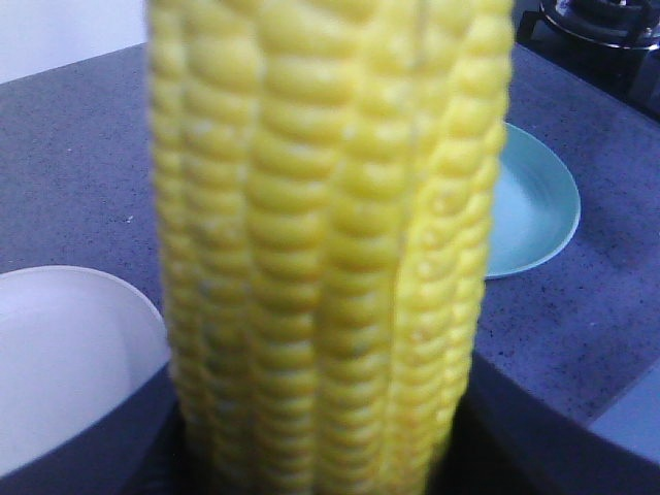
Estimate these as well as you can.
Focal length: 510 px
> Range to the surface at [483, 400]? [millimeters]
around 79mm
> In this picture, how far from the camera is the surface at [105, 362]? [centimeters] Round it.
around 33cm
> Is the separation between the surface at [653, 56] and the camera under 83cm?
yes
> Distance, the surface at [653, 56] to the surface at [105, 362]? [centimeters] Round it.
around 63cm
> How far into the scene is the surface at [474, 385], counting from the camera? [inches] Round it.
around 3in
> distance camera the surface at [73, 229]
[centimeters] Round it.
around 41cm
